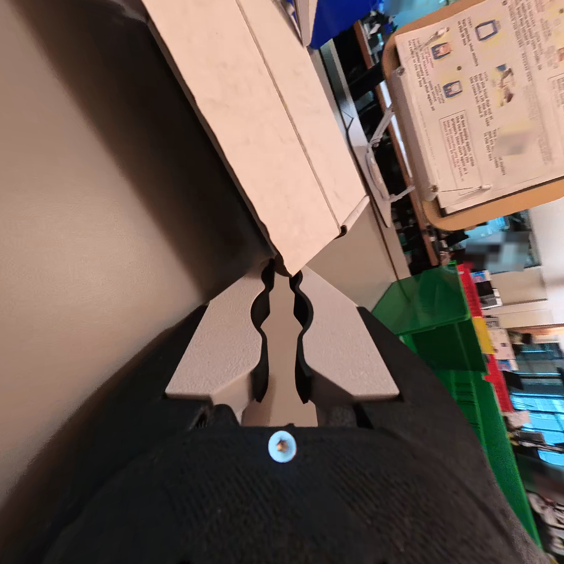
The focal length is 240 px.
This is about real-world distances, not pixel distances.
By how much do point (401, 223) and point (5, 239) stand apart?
71.70 inches

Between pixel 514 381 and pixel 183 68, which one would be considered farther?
pixel 514 381

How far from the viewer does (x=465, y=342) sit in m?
0.42

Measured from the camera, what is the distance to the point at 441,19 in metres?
0.37

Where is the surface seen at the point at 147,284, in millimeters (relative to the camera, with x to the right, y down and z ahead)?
(-58, 1, 101)

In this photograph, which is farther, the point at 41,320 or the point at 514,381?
the point at 514,381

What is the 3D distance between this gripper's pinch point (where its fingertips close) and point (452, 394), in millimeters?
408

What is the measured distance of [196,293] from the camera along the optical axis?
0.12 metres

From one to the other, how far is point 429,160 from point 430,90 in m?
0.11

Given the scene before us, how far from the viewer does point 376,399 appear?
6.3 centimetres

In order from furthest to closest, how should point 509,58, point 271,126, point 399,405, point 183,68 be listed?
point 509,58
point 271,126
point 183,68
point 399,405

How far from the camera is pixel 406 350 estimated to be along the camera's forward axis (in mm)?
76

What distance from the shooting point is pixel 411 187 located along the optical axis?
437 millimetres

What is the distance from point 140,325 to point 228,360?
1.88 inches

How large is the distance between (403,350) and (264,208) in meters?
0.08

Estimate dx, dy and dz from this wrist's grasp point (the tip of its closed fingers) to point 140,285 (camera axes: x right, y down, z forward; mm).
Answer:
(-59, 16, -54)

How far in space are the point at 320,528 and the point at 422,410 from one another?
0.121ft

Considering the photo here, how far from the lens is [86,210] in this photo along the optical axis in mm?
90

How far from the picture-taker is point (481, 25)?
36.6 cm

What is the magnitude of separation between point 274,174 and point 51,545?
0.12 meters

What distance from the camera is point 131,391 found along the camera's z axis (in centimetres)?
6.4

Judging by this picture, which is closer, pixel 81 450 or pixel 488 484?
pixel 488 484

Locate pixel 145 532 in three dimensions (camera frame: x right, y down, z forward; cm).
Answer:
(-2.3, 4.1, 3.9)

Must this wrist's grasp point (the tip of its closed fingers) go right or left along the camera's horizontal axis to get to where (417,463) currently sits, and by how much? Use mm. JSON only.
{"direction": "right", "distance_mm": 27}

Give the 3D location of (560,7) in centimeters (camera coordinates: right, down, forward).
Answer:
(41.4, -40.8, 35.2)

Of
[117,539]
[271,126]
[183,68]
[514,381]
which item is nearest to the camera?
[117,539]

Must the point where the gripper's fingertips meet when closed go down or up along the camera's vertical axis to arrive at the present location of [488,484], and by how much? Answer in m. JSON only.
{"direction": "down", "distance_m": 0.055}
